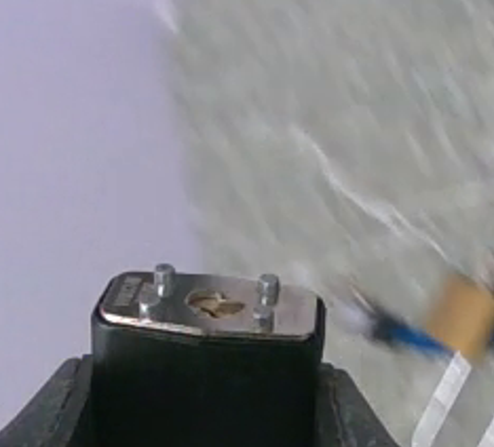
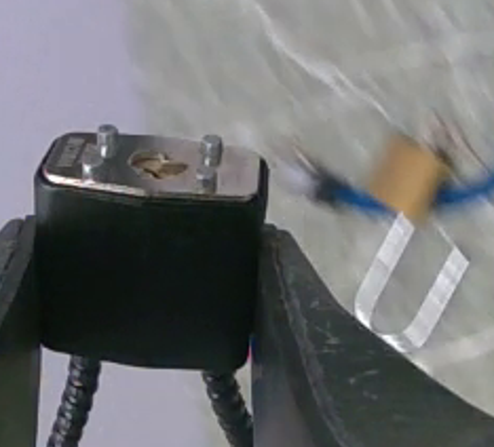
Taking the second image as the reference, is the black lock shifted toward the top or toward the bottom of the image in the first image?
toward the bottom
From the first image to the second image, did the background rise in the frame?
yes
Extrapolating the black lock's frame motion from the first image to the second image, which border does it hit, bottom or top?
top
